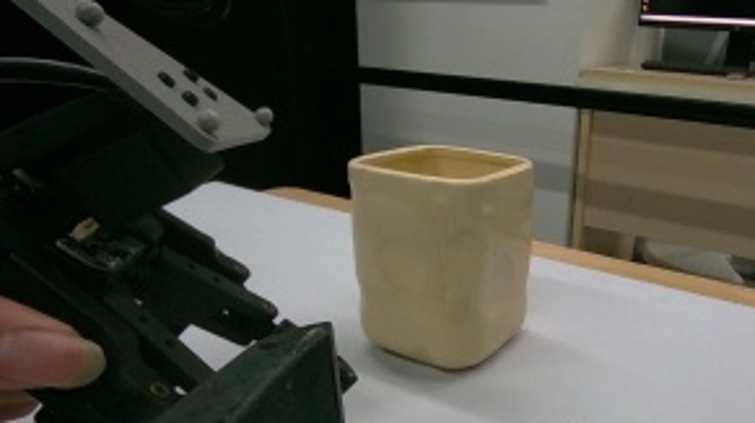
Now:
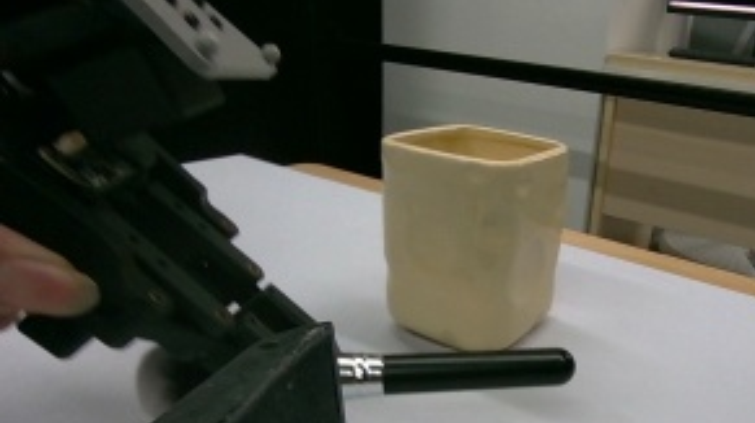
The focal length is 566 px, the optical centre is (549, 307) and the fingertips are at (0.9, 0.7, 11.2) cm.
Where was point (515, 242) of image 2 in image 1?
[483, 258]
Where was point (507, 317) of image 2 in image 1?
[479, 332]
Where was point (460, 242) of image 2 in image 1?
[428, 260]
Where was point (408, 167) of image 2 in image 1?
[374, 189]
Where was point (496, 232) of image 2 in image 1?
[464, 248]
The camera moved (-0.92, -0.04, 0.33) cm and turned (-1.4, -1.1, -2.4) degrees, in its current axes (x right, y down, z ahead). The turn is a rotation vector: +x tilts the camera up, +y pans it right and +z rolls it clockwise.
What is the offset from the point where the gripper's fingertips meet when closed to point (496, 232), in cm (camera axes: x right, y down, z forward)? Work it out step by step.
Same point in image 1: (464, 248)
Lens distortion: small
Without the rotation = (464, 248) rotated by (1.4, 1.1, 2.4) degrees = (478, 231)
Parallax in x = 478 - 496 = -18 px
Pixels from centre = 478 - 549 = -71 px
Depth = (focal length * move right - pixels from centre * move ahead) / parallax = (566 * (-0.92) - (-71) * 0.33) / (-18) = (-520.72 - (-23.43)) / (-18) = -497.29 / (-18) = 27.6 cm
Right of the camera = (x - centre x) * depth / focal length = (496 - 549) * 27.6 / 566 = -2.6 cm
Down from the camera = (y - centre y) * depth / focal length = (232 - 307) * 27.6 / 566 = -3.7 cm
From the fingertips = (right, down, depth) - fingertips = (-2.6, -3.7, 27.6) - (0.9, 0.7, 11.2) = (-3.5, -4.4, 16.4) cm
Between the fingers? no
